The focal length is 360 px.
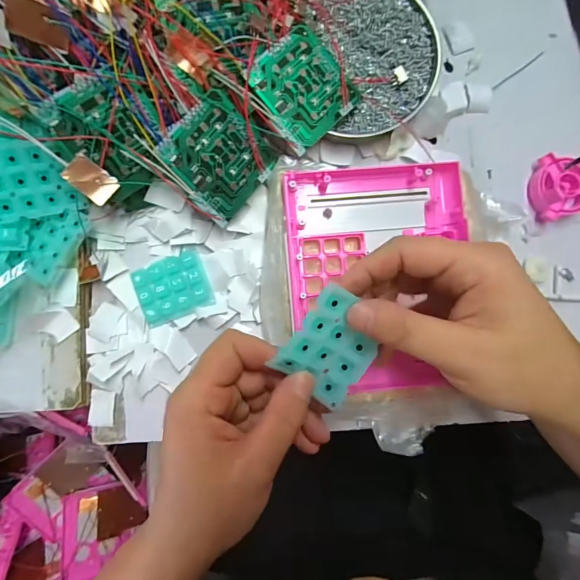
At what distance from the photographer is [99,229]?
0.942ft

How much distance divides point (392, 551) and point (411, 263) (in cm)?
25.0

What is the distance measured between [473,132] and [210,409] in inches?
12.27

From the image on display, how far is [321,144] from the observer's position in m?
0.299

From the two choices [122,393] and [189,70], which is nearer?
[189,70]

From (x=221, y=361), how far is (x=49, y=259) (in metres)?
0.173

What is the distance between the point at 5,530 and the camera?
558 millimetres

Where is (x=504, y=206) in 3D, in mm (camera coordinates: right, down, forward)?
(176, -68, 292)

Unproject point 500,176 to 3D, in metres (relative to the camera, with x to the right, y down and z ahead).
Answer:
(0.183, -0.099, 0.309)

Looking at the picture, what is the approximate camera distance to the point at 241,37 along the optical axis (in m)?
0.256

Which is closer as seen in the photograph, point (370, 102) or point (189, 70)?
point (189, 70)

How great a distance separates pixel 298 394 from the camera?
185mm

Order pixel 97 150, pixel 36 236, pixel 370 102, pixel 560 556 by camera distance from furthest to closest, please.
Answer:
pixel 560 556 → pixel 370 102 → pixel 36 236 → pixel 97 150

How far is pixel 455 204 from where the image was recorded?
10.60 inches

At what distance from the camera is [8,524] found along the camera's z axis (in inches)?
22.09

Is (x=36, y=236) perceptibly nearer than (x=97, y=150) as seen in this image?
No

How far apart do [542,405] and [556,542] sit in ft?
2.045

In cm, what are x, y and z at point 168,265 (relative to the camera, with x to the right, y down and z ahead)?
(-9.7, -2.0, 28.5)

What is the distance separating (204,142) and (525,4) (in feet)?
1.020

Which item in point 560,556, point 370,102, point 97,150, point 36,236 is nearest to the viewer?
point 97,150

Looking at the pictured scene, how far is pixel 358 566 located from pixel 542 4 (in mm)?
501

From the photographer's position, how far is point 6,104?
22.8 centimetres

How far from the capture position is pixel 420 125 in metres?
0.304
